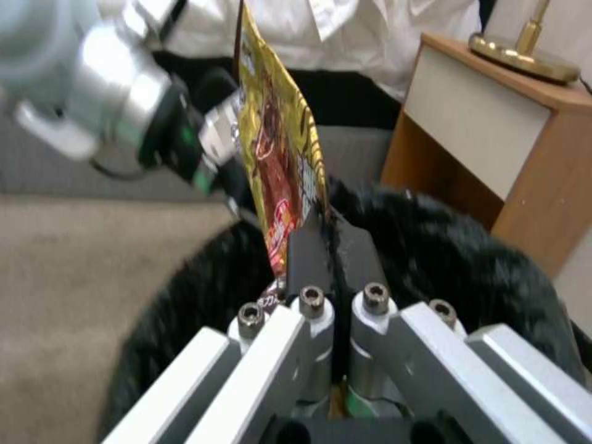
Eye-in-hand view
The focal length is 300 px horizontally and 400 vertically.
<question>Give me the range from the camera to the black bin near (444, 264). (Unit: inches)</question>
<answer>Roughly 9.8 inches from the viewpoint.</answer>
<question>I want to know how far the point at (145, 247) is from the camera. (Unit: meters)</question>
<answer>Approximately 0.735 meters.</answer>
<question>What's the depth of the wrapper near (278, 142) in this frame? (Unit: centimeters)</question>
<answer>Roughly 17.7 centimeters from the viewpoint.</answer>
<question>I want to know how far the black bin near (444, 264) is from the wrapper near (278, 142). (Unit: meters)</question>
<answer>Roughly 0.165 meters.</answer>
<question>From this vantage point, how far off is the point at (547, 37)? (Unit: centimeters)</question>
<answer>The point at (547, 37) sits about 84.1 centimeters away.</answer>
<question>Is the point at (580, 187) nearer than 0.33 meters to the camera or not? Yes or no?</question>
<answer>no</answer>
